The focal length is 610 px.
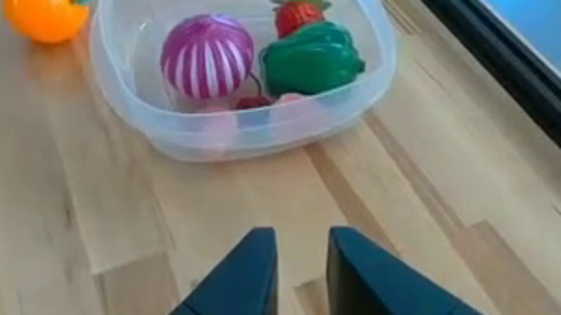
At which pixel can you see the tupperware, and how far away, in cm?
(245,47), 35.9 cm

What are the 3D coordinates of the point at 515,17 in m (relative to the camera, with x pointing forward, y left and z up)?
(1.881, -0.715, 0.428)

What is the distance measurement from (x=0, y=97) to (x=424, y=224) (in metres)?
0.268

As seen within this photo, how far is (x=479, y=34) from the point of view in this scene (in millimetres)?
405

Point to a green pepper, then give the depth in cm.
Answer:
(310, 62), 34.8 cm

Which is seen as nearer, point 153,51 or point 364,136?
point 364,136

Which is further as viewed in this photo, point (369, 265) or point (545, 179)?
point (545, 179)

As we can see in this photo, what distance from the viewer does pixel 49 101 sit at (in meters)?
0.375

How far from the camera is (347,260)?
92mm

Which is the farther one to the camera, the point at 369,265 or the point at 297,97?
the point at 297,97

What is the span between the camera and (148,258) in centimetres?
31.1

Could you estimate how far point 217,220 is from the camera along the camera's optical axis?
0.326 meters

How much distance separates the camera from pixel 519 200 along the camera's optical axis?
1.114 ft

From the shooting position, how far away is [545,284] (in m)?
0.309

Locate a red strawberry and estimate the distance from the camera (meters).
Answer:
[299,4], 0.386 meters

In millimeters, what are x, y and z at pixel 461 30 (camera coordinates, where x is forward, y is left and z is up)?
(419, -123, 87)

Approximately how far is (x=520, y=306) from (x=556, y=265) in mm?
33

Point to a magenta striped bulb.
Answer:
(205, 54)

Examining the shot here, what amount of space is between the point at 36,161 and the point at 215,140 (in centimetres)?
10.9

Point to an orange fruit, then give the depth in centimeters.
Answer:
(47,2), 38.0 centimeters

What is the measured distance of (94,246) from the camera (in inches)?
12.34

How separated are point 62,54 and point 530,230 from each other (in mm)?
308
